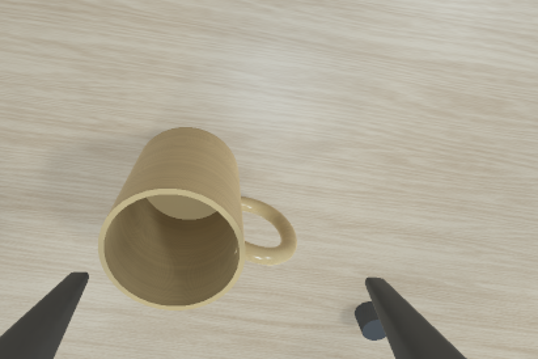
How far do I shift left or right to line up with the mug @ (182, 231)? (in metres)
0.033 m to the left
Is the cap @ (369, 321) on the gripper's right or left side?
right
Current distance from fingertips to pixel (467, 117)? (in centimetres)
approx. 21.7 cm
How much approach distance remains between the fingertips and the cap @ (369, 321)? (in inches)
approx. 4.7 in
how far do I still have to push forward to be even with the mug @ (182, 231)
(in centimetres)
approx. 11.7 cm
